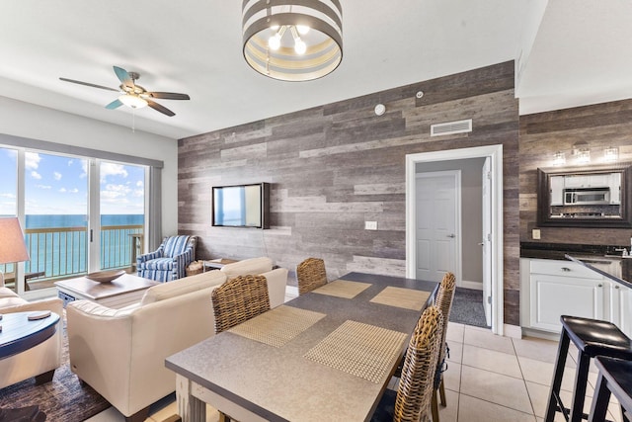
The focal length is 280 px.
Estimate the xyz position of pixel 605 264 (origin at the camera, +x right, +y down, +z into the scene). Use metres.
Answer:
(1.67, 0.31, 1.61)

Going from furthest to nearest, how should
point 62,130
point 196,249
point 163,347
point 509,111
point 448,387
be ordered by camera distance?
point 196,249 → point 62,130 → point 509,111 → point 448,387 → point 163,347

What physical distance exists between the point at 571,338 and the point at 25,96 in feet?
19.9

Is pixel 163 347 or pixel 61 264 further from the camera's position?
pixel 61 264

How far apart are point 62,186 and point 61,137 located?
2.53 feet

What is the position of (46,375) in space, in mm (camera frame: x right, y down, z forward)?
(-2041, 1243, 2119)

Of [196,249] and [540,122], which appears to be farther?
[196,249]

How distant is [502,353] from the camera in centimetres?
261

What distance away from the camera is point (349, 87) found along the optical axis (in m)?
3.50

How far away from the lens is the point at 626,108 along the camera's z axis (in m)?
2.94

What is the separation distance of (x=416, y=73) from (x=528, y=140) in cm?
161

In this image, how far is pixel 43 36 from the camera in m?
2.52

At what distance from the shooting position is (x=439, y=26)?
238 centimetres

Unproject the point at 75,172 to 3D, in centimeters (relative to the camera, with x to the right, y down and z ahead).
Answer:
(-399, -64, 464)

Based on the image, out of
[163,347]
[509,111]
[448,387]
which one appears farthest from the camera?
[509,111]

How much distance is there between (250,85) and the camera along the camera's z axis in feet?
11.4

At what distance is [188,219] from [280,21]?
208 inches

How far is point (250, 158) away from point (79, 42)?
257cm

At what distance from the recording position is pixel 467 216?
4691 mm

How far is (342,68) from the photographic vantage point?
304 cm

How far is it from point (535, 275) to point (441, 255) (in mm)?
2047

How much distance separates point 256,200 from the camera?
15.2 ft

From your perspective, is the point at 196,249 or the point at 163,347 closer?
the point at 163,347
